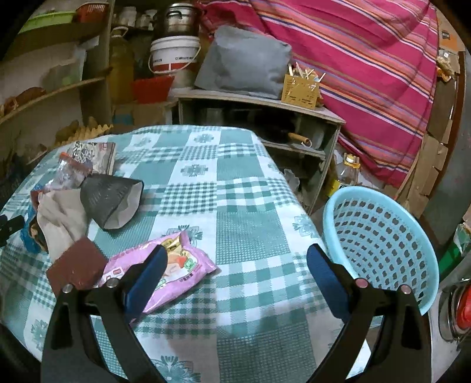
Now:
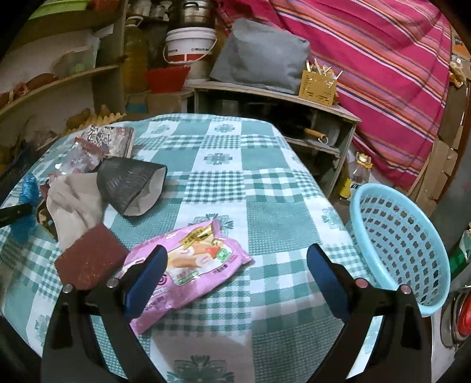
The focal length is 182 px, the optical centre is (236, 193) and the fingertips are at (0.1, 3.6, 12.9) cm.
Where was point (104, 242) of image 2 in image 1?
[87, 254]
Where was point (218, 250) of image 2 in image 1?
[185, 260]
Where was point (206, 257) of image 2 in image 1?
[175, 266]
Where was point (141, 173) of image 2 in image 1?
[118, 190]
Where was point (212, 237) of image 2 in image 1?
[181, 248]
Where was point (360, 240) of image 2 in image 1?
[331, 247]
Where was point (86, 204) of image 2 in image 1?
[72, 218]
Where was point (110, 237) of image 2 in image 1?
[93, 249]
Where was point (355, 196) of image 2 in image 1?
[328, 202]
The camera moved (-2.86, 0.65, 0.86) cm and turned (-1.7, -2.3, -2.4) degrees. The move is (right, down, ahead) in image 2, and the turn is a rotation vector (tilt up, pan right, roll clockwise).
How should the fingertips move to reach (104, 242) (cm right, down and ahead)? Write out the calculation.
In image 1: (87, 254)
Lens distortion: too large to triangulate
Depth: about 14.2 cm
Right of the camera: about -13.3 cm
Down from the camera: about 5.0 cm
From the fingertips = (right, down, depth) - fingertips = (-13.3, 5.0, 14.2) - (0.1, 3.6, 12.9) = (-13.4, 1.4, 1.3) cm
Is that point where the fingertips would close? no
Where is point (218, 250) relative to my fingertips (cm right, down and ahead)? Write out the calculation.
In image 1: (185, 260)
Lens distortion: too large to triangulate
Depth: about 15.9 cm
Right of the camera: about -1.6 cm
Down from the camera: about 5.2 cm
From the fingertips = (right, down, depth) - fingertips = (-1.6, 5.2, 15.9) - (0.1, 3.6, 12.9) = (-1.7, 1.6, 3.0) cm
Is that point where the fingertips would close? no
